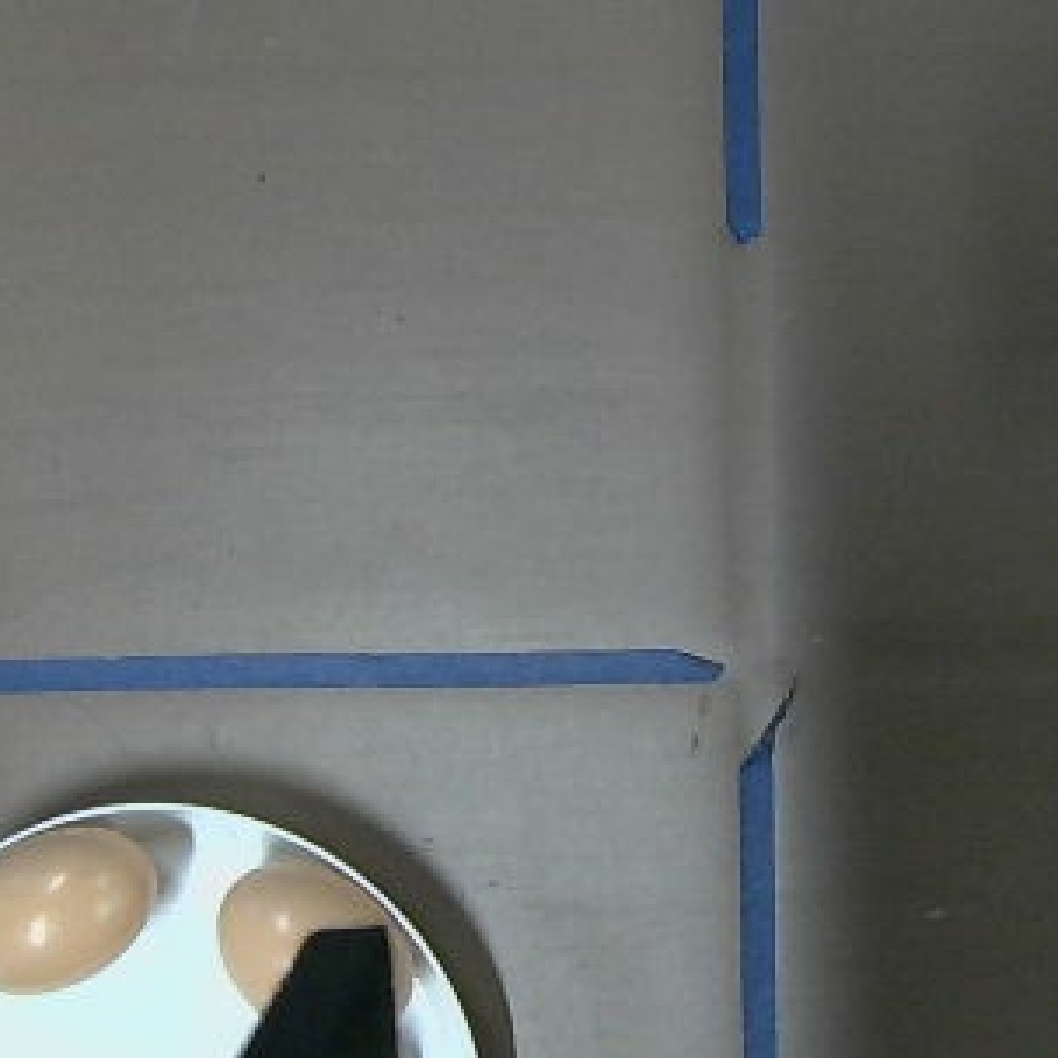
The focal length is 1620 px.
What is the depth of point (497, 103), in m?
0.45
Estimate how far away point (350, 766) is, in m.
0.47
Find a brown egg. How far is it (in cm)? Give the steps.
Pixel: (50, 916)
Edges: (20, 842), (87, 976)
Apparent span = sqrt((87 - 20)^2 + (976 - 842)^2) = 150 px
Actual span: about 4.1 cm
Distance = focal length * actual span / apparent span = 1620 * 4.1 / 150 = 44.3 cm
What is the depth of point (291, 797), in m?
0.47
